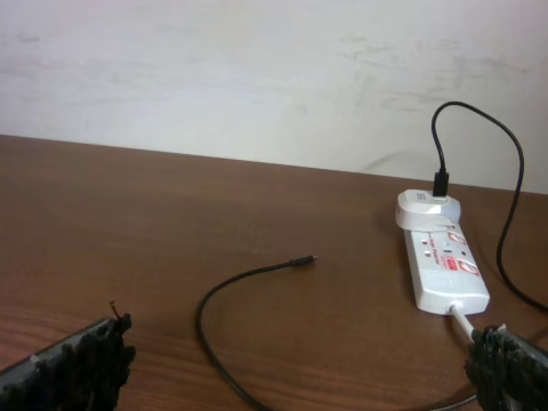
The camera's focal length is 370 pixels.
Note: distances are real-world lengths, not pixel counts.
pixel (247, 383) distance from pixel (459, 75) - 487 mm.
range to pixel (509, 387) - 77 mm.
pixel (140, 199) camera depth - 523 mm.
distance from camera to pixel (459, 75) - 510 mm.
